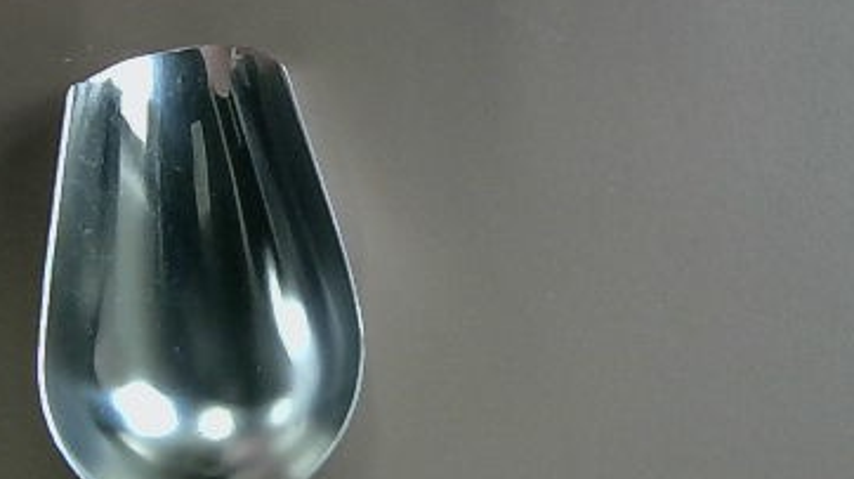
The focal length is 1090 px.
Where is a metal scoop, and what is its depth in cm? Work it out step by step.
Pixel: (201, 315)
Endpoints: (43, 404), (352, 404)
Size in pixels = 352 - 43 = 309 px
Real size ≈ 9.2 cm
Depth = focal length · real size / size in pixels = 1090 · 9.2 / 309 = 32.5 cm
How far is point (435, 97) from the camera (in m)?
0.358
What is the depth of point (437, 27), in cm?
35.7
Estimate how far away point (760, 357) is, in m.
0.355
